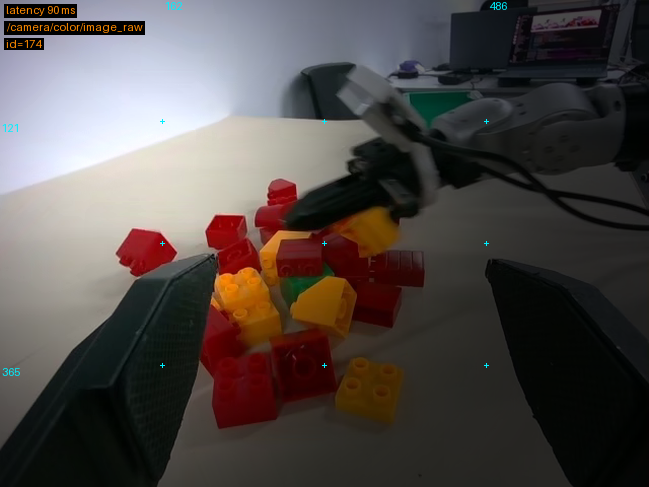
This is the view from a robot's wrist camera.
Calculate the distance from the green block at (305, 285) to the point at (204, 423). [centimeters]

10.4

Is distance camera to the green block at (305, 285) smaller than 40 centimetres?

Yes.

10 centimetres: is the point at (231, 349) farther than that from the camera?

Yes.

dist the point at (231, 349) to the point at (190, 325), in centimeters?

16.9

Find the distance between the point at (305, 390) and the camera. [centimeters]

21.7

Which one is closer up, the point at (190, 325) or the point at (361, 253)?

point at (190, 325)

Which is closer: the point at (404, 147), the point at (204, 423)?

point at (204, 423)

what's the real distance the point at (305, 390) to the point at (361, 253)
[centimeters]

10.5

